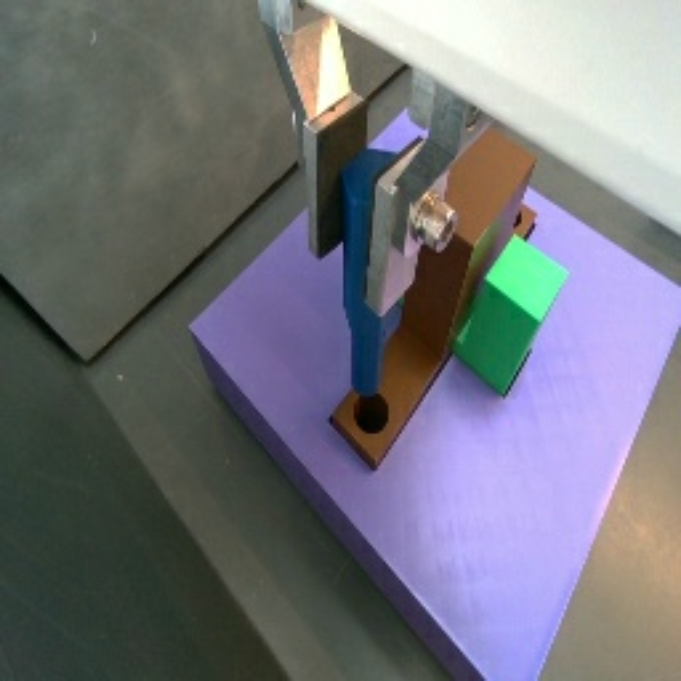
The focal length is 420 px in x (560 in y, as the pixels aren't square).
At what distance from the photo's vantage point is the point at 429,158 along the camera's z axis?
0.107 m

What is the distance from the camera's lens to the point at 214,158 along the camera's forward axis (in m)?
0.354

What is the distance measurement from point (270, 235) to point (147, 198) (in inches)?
3.95

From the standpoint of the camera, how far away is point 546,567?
0.649 ft

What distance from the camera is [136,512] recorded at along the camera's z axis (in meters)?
0.227

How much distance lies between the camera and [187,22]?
33.7 cm

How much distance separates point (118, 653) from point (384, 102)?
0.432 metres

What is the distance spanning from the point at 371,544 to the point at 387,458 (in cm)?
3.5

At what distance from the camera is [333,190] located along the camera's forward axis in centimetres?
14.5

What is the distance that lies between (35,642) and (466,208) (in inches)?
7.78

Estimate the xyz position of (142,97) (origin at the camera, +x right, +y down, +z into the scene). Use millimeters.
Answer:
(-148, -144, 321)

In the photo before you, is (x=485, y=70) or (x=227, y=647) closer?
(x=485, y=70)

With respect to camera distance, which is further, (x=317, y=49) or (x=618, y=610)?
(x=618, y=610)

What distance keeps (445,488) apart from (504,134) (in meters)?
0.321

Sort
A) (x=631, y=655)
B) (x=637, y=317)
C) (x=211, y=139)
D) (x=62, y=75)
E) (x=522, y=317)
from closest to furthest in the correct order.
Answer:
1. (x=522, y=317)
2. (x=631, y=655)
3. (x=637, y=317)
4. (x=62, y=75)
5. (x=211, y=139)

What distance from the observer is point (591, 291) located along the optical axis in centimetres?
26.7

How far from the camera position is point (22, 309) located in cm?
29.5

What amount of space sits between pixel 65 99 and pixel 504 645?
0.371 m

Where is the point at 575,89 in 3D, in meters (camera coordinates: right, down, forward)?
(0.036, -0.028, 0.061)

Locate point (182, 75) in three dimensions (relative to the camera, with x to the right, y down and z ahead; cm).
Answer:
(-12.2, -16.4, 33.7)

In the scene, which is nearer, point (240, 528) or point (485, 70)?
point (485, 70)

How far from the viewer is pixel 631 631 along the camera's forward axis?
232 mm

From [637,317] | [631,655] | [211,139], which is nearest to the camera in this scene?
[631,655]
